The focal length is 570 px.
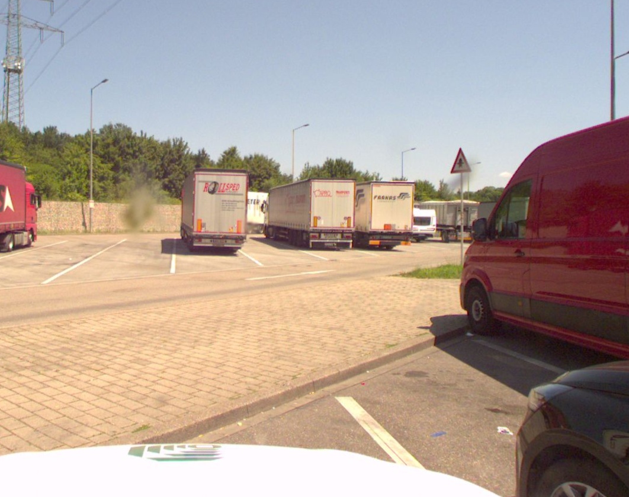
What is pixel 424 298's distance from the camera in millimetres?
11904

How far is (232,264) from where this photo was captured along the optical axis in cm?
2256

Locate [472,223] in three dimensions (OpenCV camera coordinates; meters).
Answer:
(1.95, -0.35, 8.43)

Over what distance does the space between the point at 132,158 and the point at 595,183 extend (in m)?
52.9

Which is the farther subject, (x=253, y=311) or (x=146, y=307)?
(x=146, y=307)

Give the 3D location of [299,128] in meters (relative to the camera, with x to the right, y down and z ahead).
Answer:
(-2.38, -14.06, 69.19)

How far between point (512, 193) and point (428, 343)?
2203 millimetres

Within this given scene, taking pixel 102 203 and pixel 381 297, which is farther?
pixel 102 203

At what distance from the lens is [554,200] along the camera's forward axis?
7188 millimetres

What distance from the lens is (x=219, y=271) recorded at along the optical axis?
19.7 m

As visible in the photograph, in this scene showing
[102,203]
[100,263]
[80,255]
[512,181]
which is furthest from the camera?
[102,203]

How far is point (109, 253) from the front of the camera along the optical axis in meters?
25.5

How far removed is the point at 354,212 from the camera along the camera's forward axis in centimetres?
3353

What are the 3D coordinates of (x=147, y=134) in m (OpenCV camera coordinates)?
(-17.17, -11.43, 56.02)

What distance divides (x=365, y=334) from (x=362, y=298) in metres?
3.53

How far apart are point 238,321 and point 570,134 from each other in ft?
15.1

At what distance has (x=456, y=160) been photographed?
722 inches

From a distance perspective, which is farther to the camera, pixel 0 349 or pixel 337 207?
pixel 337 207

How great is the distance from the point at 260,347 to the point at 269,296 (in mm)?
4524

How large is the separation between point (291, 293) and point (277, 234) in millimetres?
31616

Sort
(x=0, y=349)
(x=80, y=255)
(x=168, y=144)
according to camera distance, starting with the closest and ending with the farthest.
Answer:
(x=0, y=349), (x=80, y=255), (x=168, y=144)

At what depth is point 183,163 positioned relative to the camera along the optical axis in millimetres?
59831

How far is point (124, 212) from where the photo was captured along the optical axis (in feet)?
161
